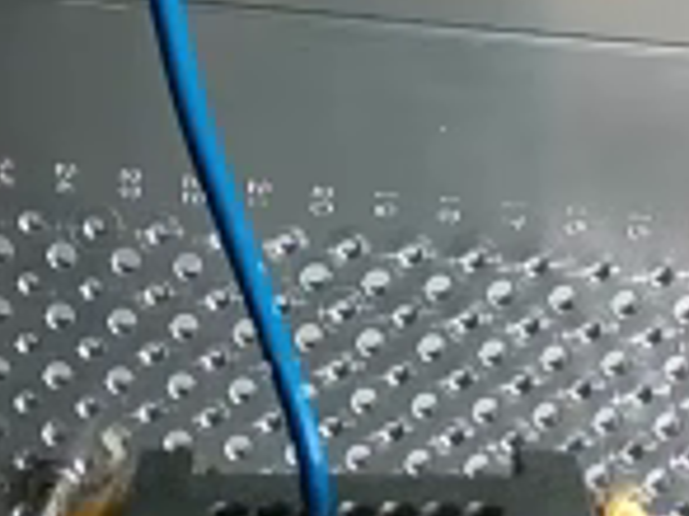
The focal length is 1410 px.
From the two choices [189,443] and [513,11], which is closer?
[513,11]

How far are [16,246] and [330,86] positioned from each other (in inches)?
4.34

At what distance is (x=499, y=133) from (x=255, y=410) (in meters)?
0.118

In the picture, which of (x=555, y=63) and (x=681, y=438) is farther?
(x=681, y=438)

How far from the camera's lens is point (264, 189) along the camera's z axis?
440 mm

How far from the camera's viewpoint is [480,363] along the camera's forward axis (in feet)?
1.493

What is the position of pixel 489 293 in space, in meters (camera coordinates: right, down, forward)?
(0.046, 0.011, 0.450)

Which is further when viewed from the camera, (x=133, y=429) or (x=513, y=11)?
(x=133, y=429)

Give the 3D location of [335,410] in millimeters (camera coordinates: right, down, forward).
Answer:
(-3, 50, 458)

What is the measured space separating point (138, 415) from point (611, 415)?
156 mm

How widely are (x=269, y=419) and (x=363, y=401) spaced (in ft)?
0.103

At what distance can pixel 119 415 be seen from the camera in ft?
1.501

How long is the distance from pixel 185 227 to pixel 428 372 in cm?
9.1

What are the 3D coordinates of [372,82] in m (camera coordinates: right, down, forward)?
(0.009, -0.053, 0.432)

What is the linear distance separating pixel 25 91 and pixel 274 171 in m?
0.079

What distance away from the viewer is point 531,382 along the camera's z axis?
458 millimetres

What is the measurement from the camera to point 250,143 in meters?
0.437

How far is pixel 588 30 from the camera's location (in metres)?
0.430

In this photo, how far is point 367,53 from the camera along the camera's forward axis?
0.430 metres

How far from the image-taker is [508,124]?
436 mm

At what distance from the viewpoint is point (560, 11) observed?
428 mm
